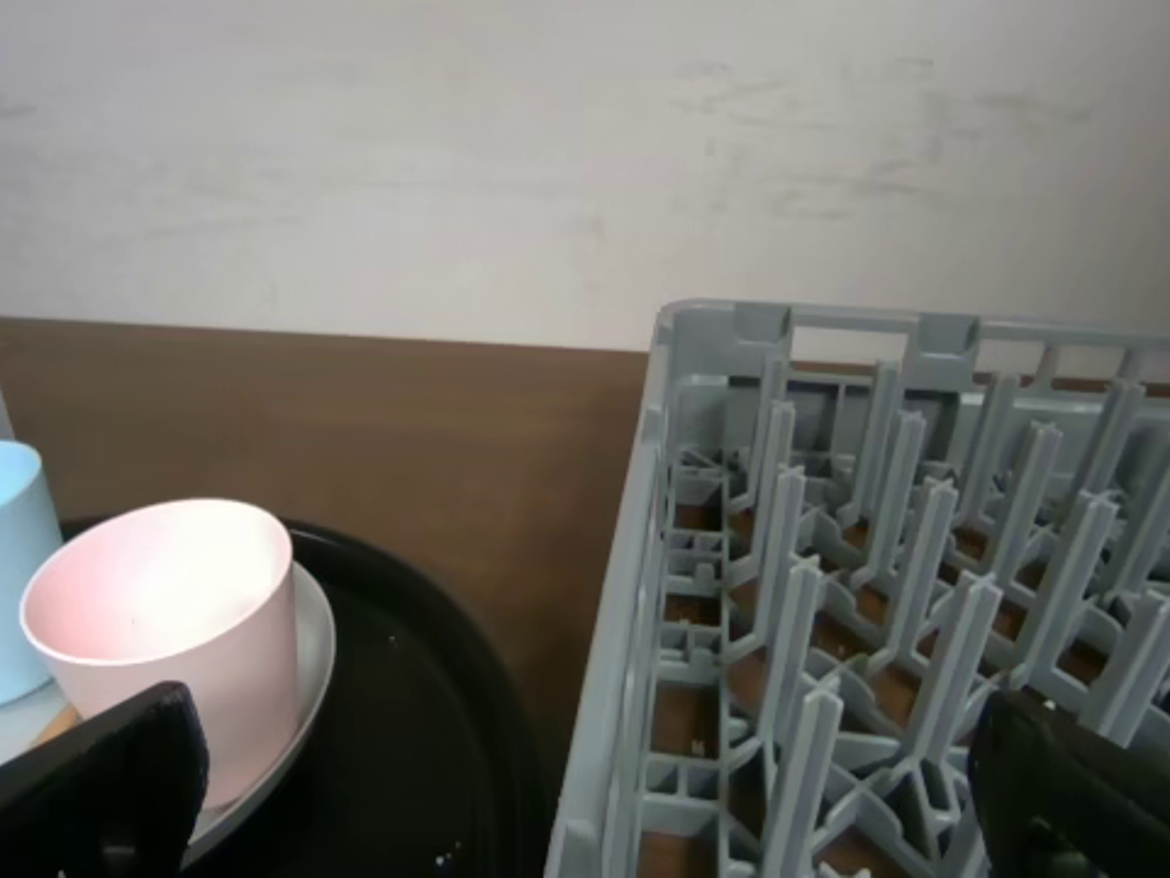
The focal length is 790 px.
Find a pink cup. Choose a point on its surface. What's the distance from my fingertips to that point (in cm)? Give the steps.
Where the fingertips would meet: at (574, 729), depth ≈ 9.5 cm
Pink cup: at (157, 601), depth ≈ 27.5 cm
Forward = object depth - fingertip depth = 27.5 - 9.5 = 18.0 cm
Right of the fingertips ≈ -14.6 cm
Down from the fingertips ≈ 2.2 cm
Straight-line distance = √(forward² + right² + down²) = √(18.0² + (-14.6)² + 2.2²) = 23.3 cm
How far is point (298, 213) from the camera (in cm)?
60.8
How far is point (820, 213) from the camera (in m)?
0.557
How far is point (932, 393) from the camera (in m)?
0.429
